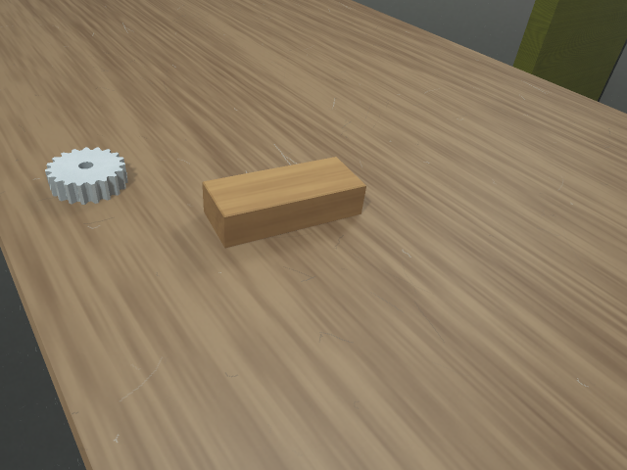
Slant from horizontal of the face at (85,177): 0 degrees
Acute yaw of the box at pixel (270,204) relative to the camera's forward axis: 58 degrees
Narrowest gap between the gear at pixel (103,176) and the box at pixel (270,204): 60 mm
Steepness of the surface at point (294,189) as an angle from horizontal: 0 degrees
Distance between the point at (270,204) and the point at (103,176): 116 mm
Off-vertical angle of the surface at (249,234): 0 degrees
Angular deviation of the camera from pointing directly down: 52 degrees
